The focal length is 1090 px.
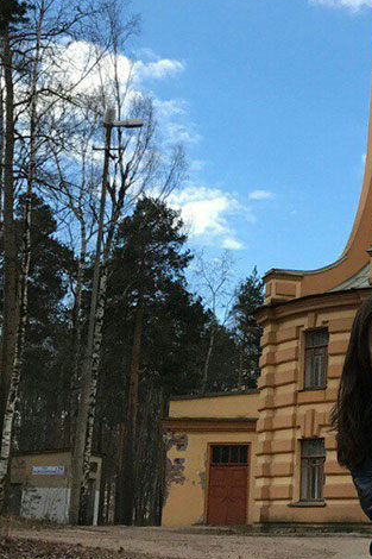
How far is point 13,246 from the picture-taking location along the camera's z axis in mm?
23810

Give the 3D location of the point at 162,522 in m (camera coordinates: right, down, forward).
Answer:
(-0.71, 7.53, 34.55)

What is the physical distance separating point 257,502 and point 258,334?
88.8 ft

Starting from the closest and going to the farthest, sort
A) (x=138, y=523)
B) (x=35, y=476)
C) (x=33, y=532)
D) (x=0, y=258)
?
1. (x=33, y=532)
2. (x=0, y=258)
3. (x=35, y=476)
4. (x=138, y=523)

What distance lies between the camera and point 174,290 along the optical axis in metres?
43.5

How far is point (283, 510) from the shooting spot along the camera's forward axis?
88.4ft

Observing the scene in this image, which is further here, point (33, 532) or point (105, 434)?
point (105, 434)

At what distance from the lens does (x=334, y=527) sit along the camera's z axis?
2548 centimetres

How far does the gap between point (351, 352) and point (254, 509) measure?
81.3 ft

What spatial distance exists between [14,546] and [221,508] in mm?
23072

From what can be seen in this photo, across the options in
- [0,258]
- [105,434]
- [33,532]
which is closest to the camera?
[33,532]

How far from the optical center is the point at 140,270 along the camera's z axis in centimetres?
4056

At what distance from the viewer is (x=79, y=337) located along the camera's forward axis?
120 feet

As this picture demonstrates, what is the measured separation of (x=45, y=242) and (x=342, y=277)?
489 inches

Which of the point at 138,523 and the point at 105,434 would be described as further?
the point at 105,434

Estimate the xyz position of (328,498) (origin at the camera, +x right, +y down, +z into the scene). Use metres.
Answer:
(3.37, 5.16, 25.84)

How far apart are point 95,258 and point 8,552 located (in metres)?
18.0

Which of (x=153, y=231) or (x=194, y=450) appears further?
(x=153, y=231)

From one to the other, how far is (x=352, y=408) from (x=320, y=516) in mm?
22740

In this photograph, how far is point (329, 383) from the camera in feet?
86.2

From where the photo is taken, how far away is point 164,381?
44471mm

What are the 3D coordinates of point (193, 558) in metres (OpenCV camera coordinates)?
(0.11, 3.71, 14.85)

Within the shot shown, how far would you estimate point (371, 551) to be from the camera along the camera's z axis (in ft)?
13.5
